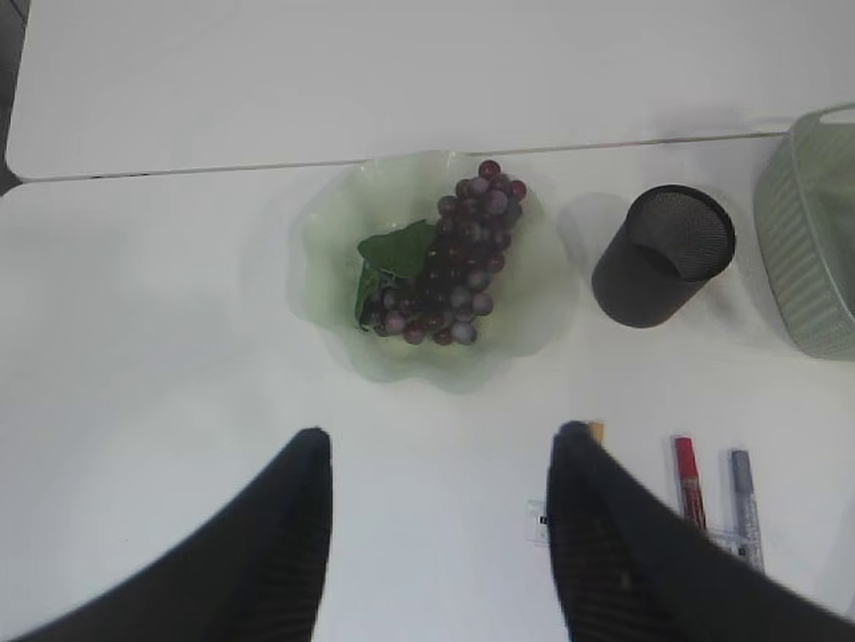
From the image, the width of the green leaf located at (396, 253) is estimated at 5.2 centimeters.
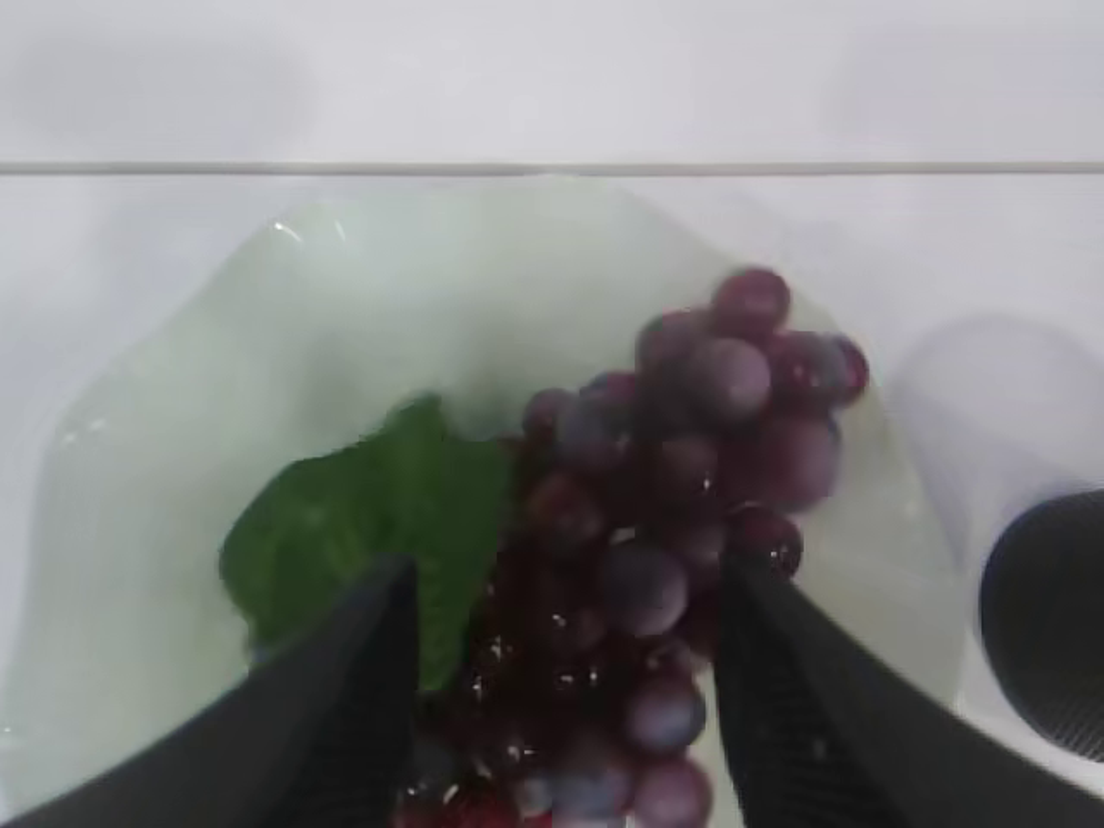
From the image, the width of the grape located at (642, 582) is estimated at 1.8 centimeters.
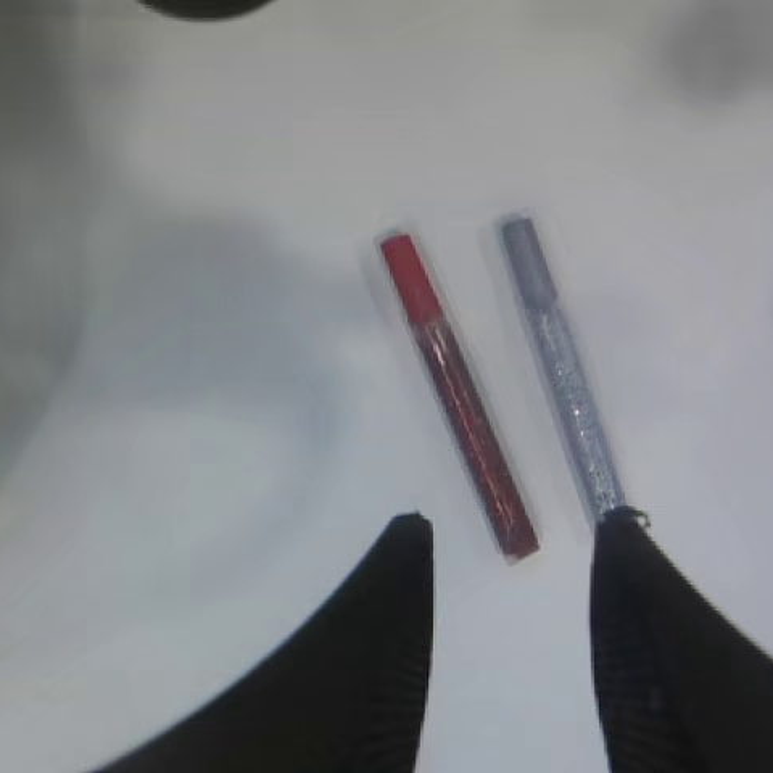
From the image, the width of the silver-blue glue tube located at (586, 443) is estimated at 1.5 centimeters.
